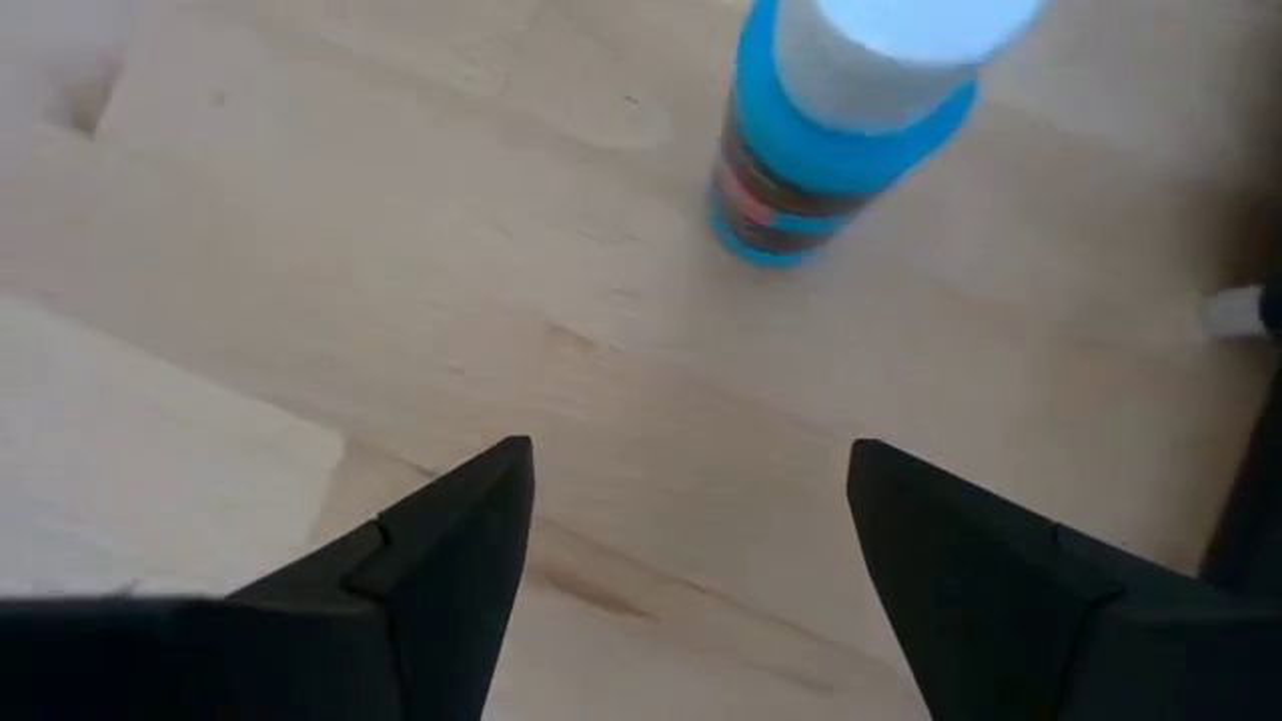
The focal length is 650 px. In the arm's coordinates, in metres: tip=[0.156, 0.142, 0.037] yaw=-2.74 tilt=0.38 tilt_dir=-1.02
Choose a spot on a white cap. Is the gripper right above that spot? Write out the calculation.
White cap: pixel (866, 65)
Spot straight below the gripper: (693, 434)
Error right in the image ≈ 0.017 m
Error up in the image ≈ 0.049 m
Image right, in the arm's axes = (cos(yaw), sin(yaw)) = (cos(-2.74), sin(-2.74)) = (-0.920, -0.391)
Image up, in the arm's axes = (-sin(yaw), cos(yaw)) = (0.391, -0.920)
Move = error right * image right + error up * image up = 0.017 * (-0.920, -0.391) + 0.049 * (0.391, -0.920) = (0.004, -0.052) m
Goal = tip + move = (0.156, 0.142) + (0.004, -0.052) = (0.160, 0.090) m
Distance to move = sqrt(0.004^2 + (-0.052)^2) = 0.052 m
Lined up (within 0.02 m)? 0.052 >= 0.02, so no
